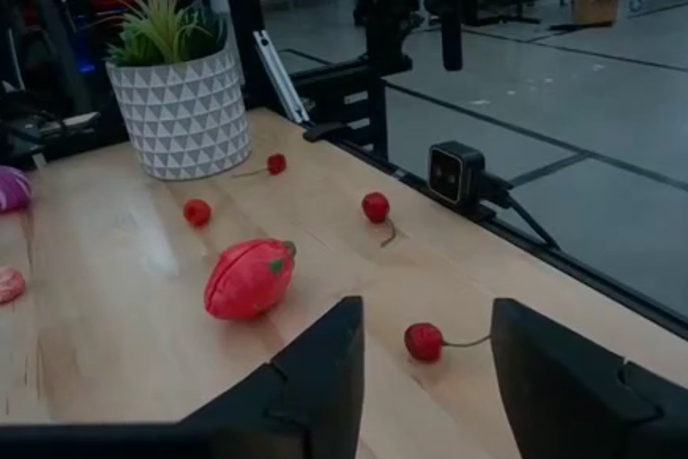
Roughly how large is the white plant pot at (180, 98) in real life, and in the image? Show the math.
True size ≈ 12.7 cm
Edges: (125, 124), (244, 108)
Size in pixels = √((244 - 125)² + (124 - 108)²) = 120 px
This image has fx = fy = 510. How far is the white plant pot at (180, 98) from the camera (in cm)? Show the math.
Distance = focal length × true size / size in pixels = 510 × 12.7 / 120 = 54.0 cm
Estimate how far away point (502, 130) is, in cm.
277.7
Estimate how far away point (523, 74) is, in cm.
362.3
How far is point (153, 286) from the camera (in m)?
0.401
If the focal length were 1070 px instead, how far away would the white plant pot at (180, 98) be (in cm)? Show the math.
Distance = focal length × true size / size in pixels = 1070 × 12.7 / 120 = 113.2 cm
